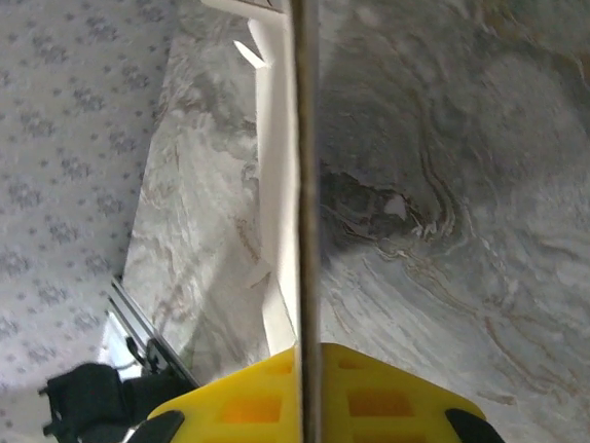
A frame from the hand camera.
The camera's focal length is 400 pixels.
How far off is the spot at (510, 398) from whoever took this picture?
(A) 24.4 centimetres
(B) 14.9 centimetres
(A)
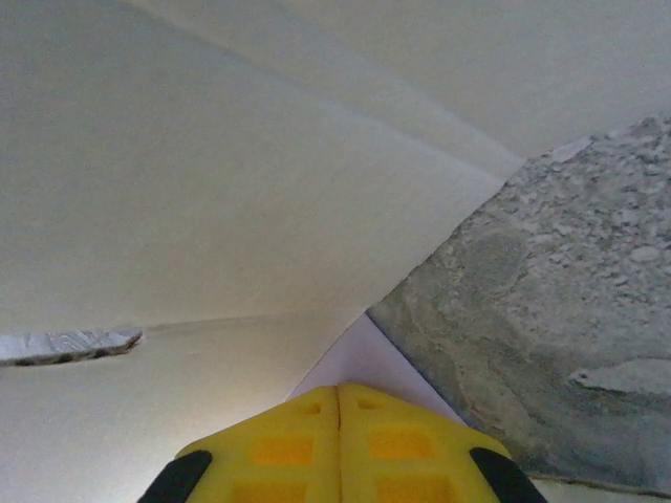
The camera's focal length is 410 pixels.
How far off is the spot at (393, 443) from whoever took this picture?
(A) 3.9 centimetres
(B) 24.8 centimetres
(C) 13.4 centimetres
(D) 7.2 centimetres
(D)
